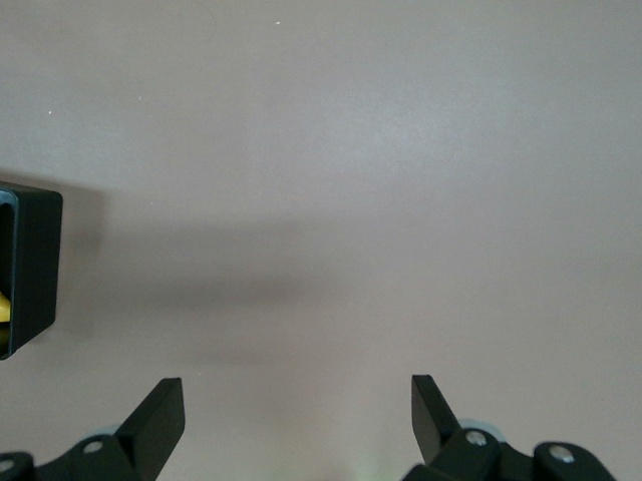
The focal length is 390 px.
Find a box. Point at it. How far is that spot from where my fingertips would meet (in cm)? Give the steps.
Where the fingertips would meet: pixel (297, 383), depth: about 16.4 cm
Box: pixel (30, 265), depth: about 54.4 cm
Ahead = object depth - fingertip depth = 54.4 - 16.4 = 38.0 cm
Right of the fingertips: about -40.4 cm
Down from the fingertips: about -2.7 cm
Straight-line distance = sqrt(ahead^2 + right^2 + down^2) = sqrt(38.0^2 + (-40.4)^2 + (-2.7)^2) = 55.5 cm
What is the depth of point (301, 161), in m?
0.58
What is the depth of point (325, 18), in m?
0.55
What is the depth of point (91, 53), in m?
0.56
